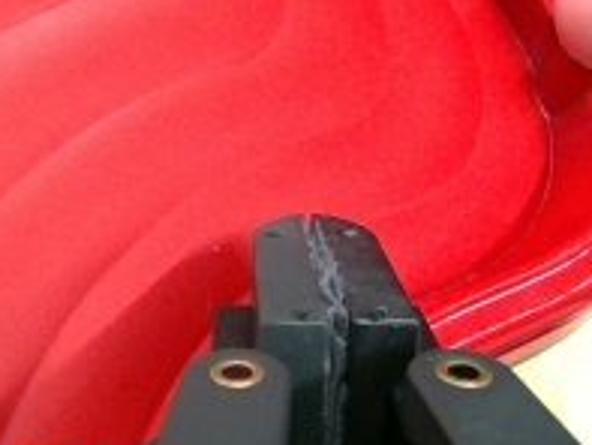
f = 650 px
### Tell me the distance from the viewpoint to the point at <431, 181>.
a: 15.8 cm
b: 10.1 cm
a

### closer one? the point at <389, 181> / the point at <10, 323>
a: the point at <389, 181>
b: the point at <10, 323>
b

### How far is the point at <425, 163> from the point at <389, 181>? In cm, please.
1.2 cm.

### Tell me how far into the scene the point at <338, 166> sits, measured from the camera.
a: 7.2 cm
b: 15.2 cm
b

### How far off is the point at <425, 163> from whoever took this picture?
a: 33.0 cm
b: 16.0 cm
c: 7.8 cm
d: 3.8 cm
b

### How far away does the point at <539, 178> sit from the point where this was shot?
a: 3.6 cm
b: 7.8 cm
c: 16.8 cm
c

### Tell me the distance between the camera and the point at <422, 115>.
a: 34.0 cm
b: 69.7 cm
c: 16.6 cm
c

